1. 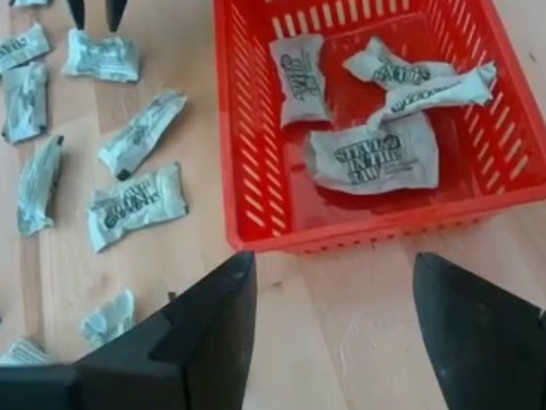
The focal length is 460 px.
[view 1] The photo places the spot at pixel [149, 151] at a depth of 25.5 cm.
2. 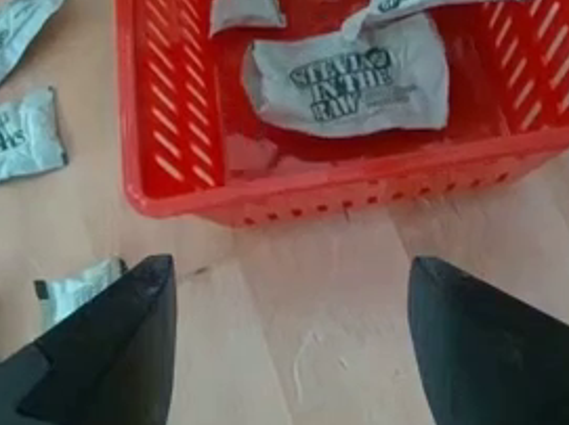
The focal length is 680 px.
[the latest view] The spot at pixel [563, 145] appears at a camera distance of 14.5 cm.
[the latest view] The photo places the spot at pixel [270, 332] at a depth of 19.6 cm.
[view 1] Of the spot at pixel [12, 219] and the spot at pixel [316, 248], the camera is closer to the spot at pixel [316, 248].
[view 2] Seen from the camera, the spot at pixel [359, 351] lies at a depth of 19.1 cm.
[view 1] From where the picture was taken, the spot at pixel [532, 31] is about 22.5 cm away.
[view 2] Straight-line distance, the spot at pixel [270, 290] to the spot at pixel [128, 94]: 7.1 cm.
